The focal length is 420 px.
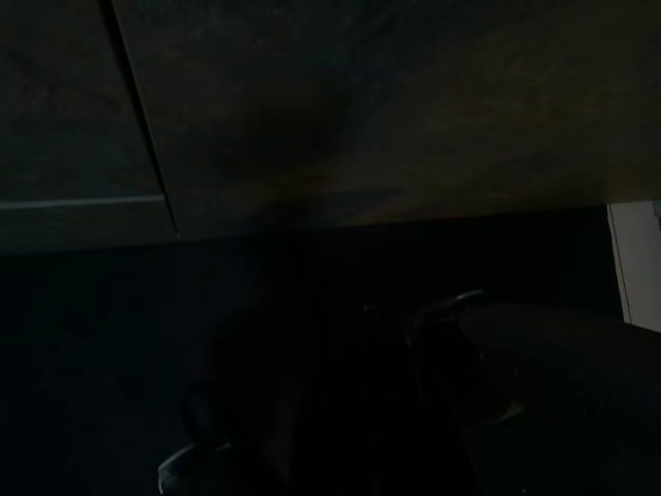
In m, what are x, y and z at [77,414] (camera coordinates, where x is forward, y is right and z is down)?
(0.547, -0.350, 0.221)

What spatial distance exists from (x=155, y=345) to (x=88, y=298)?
0.111m

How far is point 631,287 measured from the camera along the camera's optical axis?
2.787ft

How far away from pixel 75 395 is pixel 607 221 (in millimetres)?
1003

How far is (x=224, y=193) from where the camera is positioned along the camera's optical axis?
13.58 inches

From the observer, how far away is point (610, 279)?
854mm

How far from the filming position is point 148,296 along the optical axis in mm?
585

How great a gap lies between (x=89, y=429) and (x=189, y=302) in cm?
21.0

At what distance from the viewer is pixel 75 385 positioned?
0.549 metres

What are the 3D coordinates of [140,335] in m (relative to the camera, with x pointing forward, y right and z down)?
(0.580, -0.279, 0.120)

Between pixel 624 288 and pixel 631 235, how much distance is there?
11.6cm

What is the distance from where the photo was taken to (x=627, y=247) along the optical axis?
85.7 centimetres

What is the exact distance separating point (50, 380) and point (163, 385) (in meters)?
0.143

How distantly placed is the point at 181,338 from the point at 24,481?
0.253 metres

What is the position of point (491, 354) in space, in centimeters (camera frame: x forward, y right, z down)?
(27.3, 10.1, 6.9)

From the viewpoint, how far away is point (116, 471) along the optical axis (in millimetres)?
554

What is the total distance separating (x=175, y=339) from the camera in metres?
0.593

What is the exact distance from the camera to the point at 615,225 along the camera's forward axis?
0.852 metres
